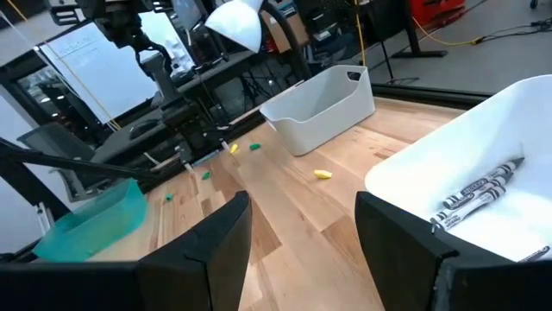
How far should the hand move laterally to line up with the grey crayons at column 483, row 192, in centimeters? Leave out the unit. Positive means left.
-17.6
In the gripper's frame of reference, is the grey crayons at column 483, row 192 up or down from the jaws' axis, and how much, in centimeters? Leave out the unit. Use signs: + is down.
6.6
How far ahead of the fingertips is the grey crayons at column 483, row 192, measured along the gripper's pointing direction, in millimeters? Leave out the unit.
133
